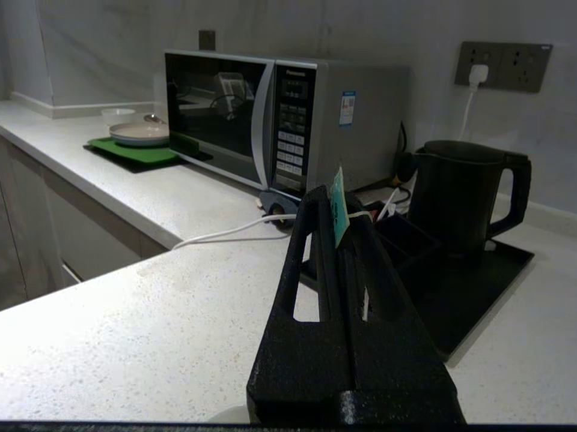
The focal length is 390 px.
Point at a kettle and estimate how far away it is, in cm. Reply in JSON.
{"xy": [462, 167], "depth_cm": 55.0}
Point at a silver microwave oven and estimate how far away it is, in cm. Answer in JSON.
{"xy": [275, 119], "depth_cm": 72.8}
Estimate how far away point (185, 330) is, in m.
0.455
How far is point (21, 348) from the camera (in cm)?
41.3
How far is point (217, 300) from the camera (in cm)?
51.0
